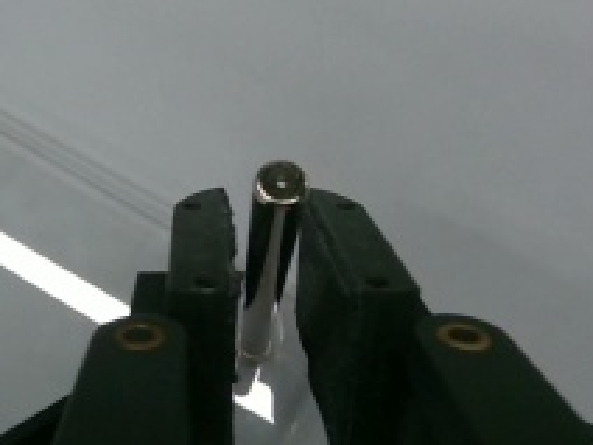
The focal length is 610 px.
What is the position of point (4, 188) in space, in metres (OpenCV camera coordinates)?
(-0.068, -0.008, 0.133)

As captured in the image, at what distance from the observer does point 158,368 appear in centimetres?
6.4

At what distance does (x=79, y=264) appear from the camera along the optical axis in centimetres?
12.8

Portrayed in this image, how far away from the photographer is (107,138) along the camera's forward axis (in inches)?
5.59

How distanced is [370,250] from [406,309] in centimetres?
1.1

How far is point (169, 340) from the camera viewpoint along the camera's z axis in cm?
6.8

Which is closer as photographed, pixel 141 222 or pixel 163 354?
pixel 163 354

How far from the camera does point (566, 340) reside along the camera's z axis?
136 mm

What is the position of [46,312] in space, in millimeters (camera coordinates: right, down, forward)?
(-53, 19, 123)

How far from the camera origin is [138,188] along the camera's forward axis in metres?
0.138

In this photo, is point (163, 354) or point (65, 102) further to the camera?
point (65, 102)

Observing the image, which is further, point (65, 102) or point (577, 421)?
point (65, 102)

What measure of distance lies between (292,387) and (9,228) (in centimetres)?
7.3

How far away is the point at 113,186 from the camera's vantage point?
0.137 meters

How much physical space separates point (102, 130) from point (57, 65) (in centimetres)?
2.4

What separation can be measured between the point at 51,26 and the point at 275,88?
6.3cm

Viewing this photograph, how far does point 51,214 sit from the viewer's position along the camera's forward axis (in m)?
0.132
